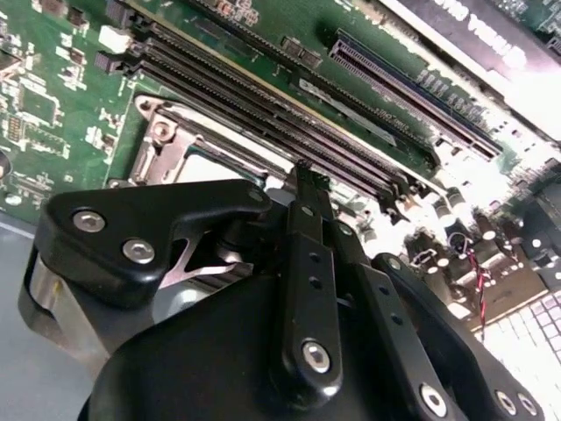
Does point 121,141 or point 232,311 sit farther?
point 121,141

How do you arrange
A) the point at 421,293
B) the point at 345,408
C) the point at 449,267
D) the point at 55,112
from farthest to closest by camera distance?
the point at 449,267 → the point at 55,112 → the point at 421,293 → the point at 345,408

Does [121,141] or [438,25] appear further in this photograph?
[121,141]

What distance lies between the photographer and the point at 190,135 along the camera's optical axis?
16.2cm

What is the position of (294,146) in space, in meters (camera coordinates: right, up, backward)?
(0.007, 0.029, -0.164)

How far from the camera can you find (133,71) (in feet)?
0.460

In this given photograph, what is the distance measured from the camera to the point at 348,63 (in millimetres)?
132

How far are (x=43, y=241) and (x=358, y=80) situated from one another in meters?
0.128

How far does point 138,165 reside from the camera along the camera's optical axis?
0.578 feet

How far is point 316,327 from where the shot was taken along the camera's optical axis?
0.068 m

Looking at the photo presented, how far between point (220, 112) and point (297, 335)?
11.6 cm

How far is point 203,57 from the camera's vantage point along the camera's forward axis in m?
0.143

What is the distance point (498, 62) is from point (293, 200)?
0.075 meters

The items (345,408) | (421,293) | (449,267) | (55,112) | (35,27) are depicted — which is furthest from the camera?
(449,267)

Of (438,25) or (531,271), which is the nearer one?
(438,25)

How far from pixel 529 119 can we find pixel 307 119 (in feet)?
0.306

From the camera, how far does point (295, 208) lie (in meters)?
0.116

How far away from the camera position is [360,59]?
5.16 inches

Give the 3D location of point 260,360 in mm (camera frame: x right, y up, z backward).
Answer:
(-3, -28, -65)

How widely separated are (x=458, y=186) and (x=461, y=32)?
0.403 feet

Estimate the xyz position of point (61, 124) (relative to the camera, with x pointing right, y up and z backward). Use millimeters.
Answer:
(-108, 42, -171)

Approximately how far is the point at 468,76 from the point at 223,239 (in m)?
0.076

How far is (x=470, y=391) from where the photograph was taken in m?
0.080
